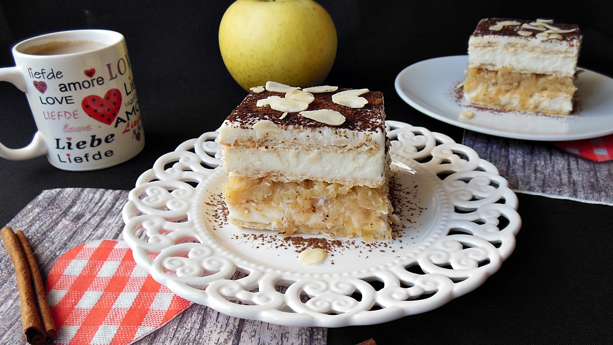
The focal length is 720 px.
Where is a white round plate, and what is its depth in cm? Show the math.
Location: (353, 270)
Endpoints: (131, 245), (518, 229)
Size in pixels = sqrt((518 - 131)**2 + (245 - 229)**2) = 387 px
Real size ~ 19.4 cm
Depth = focal length * real size / size in pixels = 720 * 19.4 / 387 = 36.1 cm
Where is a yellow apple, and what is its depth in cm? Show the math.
Location: (277, 40)
Endpoints: (219, 36), (335, 45)
Size in pixels = sqrt((335 - 219)**2 + (45 - 36)**2) = 116 px
Real size ~ 8.8 cm
Depth = focal length * real size / size in pixels = 720 * 8.8 / 116 = 54.6 cm
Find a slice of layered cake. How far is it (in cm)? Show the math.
Location: (309, 162)
Endpoints: (218, 138), (387, 183)
Size in pixels = sqrt((387 - 218)**2 + (183 - 138)**2) = 175 px
Real size ~ 9.2 cm
Depth = focal length * real size / size in pixels = 720 * 9.2 / 175 = 37.9 cm
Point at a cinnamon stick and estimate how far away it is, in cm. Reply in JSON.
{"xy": [24, 290], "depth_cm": 34.5}
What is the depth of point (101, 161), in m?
0.473
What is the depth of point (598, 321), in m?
0.338
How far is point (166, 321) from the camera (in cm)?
33.9
